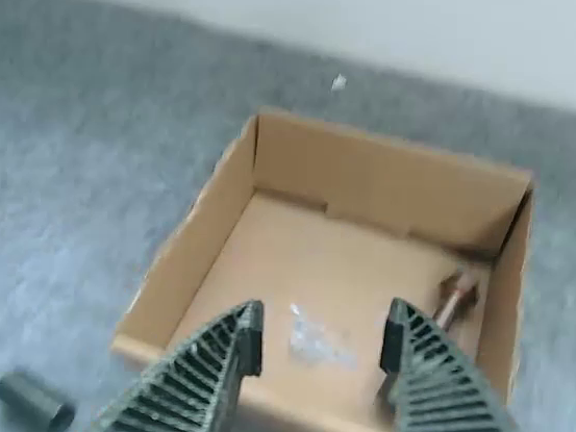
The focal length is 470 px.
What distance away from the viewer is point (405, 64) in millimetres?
368

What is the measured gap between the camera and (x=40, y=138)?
13.24 inches

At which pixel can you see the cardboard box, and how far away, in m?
(199, 251), 0.247 m

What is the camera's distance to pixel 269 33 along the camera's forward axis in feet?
1.315

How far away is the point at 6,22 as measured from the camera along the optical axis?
1.405 feet

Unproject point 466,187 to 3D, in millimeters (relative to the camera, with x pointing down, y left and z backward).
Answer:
(-15, -93, -243)

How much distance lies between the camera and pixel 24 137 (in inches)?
13.29

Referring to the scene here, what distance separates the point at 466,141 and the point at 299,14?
0.166m

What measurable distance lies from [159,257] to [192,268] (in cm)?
3.3

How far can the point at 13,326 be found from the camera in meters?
0.252

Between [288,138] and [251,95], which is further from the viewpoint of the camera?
[251,95]

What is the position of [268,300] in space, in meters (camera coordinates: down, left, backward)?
(0.046, 0.011, -0.253)

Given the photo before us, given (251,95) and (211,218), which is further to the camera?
(251,95)

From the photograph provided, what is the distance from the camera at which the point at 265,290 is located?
10.09 inches

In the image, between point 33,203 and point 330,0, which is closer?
point 33,203

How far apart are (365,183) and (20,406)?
20.1 centimetres

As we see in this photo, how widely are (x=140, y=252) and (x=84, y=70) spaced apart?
0.621 ft

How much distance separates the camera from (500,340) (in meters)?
0.203
